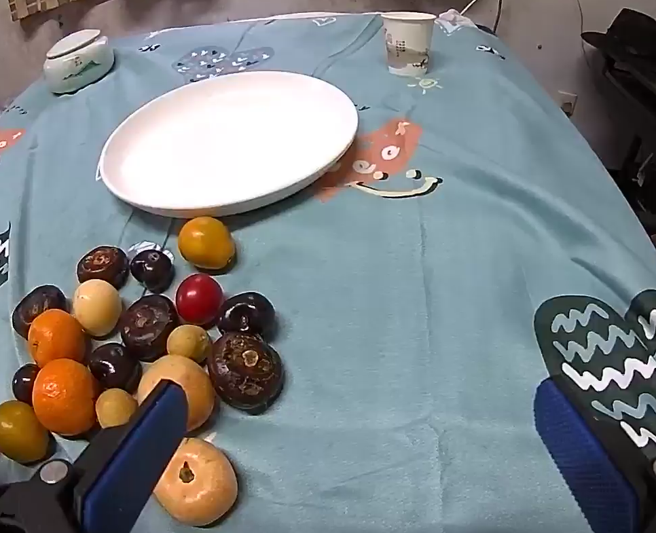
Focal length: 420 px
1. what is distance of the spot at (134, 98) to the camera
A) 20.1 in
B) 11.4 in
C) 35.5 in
A
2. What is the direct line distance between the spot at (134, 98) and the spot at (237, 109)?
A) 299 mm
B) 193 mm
B
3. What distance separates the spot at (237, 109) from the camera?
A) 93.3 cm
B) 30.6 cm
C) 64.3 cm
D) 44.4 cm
D
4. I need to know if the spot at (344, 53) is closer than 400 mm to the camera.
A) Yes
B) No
B
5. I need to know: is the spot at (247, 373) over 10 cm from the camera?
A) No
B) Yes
B
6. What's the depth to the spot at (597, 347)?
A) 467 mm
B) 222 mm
B
